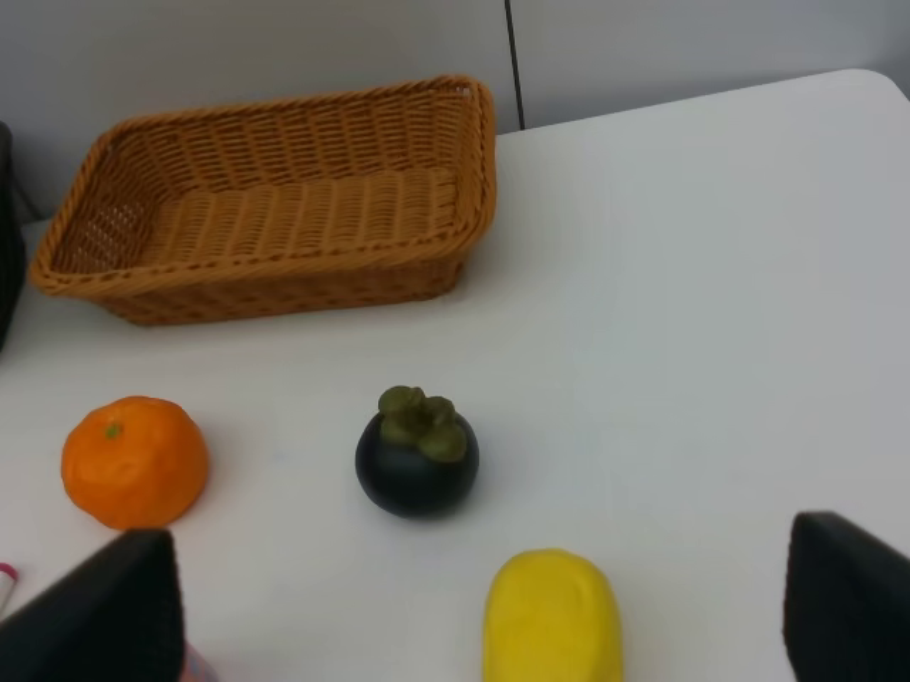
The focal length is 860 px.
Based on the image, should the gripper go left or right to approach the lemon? Right.
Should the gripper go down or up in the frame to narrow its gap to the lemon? Down.
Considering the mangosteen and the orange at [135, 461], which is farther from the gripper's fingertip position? The orange.
